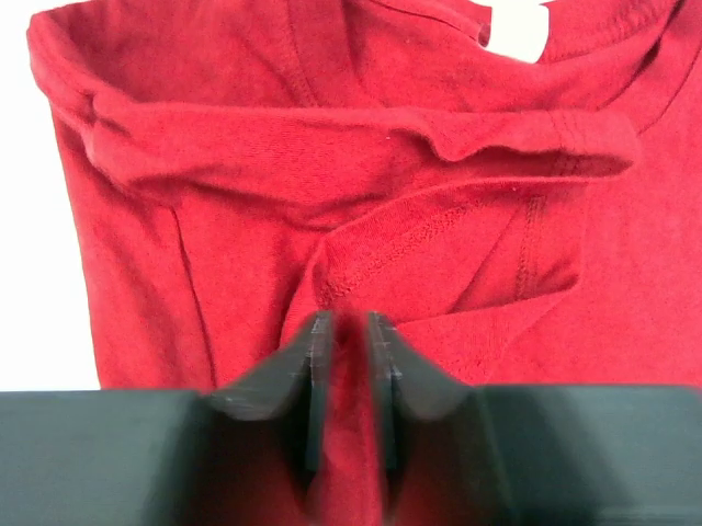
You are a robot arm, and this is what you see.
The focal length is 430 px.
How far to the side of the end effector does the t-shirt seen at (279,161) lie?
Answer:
Left by 2.2cm
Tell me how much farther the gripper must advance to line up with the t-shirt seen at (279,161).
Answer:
Approximately 3.0cm
